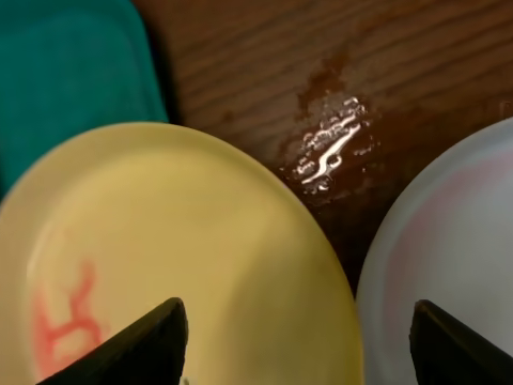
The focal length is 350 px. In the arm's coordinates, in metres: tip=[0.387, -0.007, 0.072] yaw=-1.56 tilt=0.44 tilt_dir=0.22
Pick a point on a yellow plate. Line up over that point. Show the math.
Yellow plate: at (146, 217)
Spot straight below the gripper: (312, 266)
Gap right in the picture ≈ -0.083 m
Gap up in the picture ≈ 0.021 m
Picture right, in the arm's axes = (cos(yaw), sin(yaw)) = (cos(-1.56), sin(-1.56)) = (0.011, -1.000)
Picture up, in the arm's axes = (-sin(yaw), cos(yaw)) = (1.000, 0.011)
Move = gap right × picture right + gap up × picture up = -0.083 × (0.011, -1.000) + 0.021 × (1.000, 0.011) = (0.020, 0.083) m
Goal = tip + move = (0.387, -0.007) + (0.020, 0.083) = (0.407, 0.076) m
Distance to move = √(0.020² + 0.083²) = 0.085 m
Lined up to begin with (within 0.02 m)? 0.085 ≥ 0.02, so no
